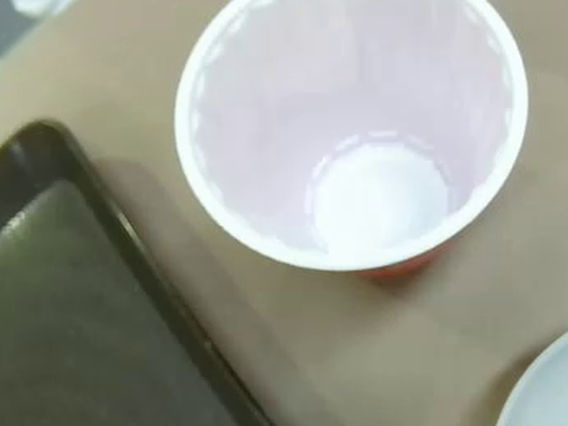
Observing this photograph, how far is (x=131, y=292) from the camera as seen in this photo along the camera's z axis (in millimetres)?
266

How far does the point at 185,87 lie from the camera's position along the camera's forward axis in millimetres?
167

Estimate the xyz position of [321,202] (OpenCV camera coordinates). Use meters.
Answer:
(0.016, -0.005, 0.258)

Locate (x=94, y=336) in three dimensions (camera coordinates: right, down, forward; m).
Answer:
(-0.089, 0.057, 0.264)

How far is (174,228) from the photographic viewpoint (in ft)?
0.890

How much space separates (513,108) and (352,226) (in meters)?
0.117

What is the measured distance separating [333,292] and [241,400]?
0.059m

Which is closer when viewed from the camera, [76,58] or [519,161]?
[519,161]

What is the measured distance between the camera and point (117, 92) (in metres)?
0.302

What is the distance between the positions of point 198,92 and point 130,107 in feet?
0.461

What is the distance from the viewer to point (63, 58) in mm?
320

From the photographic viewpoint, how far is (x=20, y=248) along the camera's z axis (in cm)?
28.9

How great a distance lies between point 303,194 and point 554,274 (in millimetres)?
112

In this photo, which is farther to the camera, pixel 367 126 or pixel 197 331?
pixel 367 126

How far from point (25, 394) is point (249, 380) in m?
0.117

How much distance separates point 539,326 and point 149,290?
16.9 cm

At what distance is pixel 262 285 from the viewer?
0.254m

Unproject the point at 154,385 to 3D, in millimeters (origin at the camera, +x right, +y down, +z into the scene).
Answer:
(-58, 75, 251)

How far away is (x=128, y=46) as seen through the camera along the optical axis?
12.20 inches

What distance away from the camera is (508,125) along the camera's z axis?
0.144 metres

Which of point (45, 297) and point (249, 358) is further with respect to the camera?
point (45, 297)

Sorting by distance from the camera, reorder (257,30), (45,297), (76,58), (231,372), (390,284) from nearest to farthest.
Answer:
(257,30)
(231,372)
(390,284)
(45,297)
(76,58)

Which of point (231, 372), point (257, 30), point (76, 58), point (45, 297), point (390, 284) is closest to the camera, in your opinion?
point (257, 30)
